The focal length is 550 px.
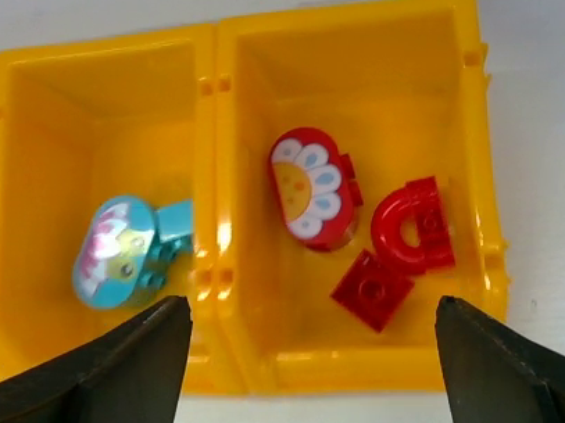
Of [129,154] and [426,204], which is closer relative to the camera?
[426,204]

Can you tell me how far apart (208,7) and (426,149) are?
170mm

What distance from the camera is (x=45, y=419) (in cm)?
7.4

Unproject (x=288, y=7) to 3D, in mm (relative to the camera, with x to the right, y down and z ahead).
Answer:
(4, -127, 346)

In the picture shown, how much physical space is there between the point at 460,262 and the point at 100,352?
0.713 ft

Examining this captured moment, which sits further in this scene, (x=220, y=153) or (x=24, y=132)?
(x=24, y=132)

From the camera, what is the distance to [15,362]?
278mm

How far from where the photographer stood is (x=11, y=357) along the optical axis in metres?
0.274

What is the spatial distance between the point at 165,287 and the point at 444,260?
0.159 metres

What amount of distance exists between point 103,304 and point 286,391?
4.28 inches

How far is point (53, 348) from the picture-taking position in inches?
11.59

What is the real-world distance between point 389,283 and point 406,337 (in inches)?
1.31

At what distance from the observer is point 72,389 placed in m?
0.086

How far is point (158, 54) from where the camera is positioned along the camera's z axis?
0.276 m

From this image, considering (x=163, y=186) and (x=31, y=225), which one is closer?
(x=31, y=225)

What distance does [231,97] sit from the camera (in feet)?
0.833

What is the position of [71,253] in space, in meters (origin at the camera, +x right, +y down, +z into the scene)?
(-0.121, 0.024, 0.318)

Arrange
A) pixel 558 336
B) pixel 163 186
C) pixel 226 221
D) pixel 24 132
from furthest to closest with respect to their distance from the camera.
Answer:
pixel 163 186 → pixel 24 132 → pixel 558 336 → pixel 226 221

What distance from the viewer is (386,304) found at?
0.273 metres

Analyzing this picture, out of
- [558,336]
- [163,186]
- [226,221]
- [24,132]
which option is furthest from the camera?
[163,186]

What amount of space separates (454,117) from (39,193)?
0.217 metres

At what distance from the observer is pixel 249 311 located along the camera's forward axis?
0.807 ft

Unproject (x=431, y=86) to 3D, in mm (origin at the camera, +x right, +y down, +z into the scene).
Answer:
(83, -70, 305)
